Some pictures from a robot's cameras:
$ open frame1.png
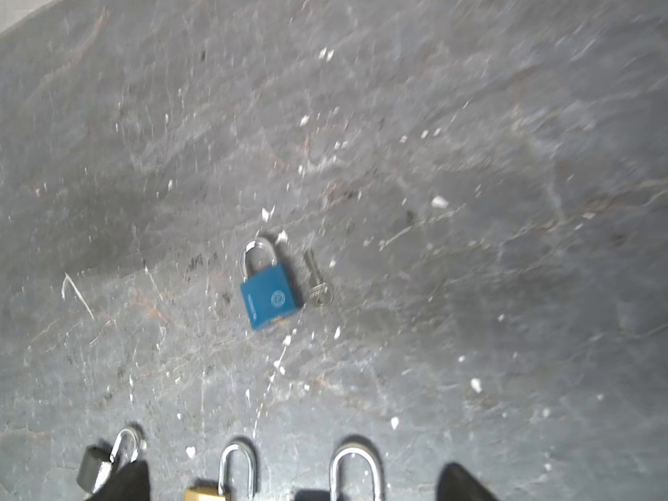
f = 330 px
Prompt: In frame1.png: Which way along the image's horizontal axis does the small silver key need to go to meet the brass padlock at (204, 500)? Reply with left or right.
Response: left

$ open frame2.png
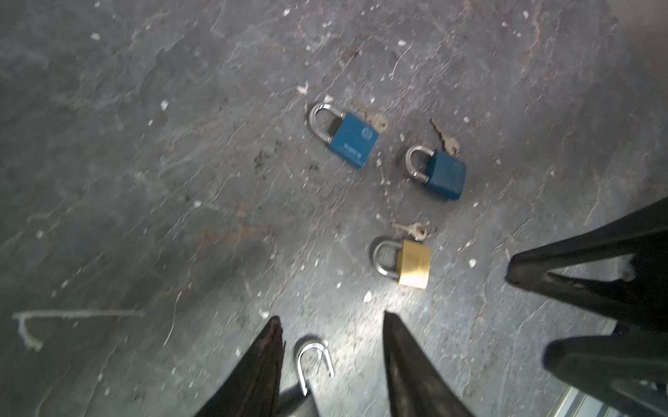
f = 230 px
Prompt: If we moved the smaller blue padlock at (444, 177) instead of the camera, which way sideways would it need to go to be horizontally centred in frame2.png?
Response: left

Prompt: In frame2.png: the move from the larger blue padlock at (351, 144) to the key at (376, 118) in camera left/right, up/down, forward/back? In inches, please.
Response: 1.1 inches to the right / 1.2 inches up / 1.0 inches forward

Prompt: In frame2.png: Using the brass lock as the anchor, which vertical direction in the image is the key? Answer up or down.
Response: up

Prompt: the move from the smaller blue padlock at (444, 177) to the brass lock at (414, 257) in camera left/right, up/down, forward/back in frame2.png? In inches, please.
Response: 1.4 inches to the left / 2.6 inches down / 0.7 inches back

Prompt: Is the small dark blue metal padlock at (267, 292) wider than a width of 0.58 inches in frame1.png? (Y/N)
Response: Y

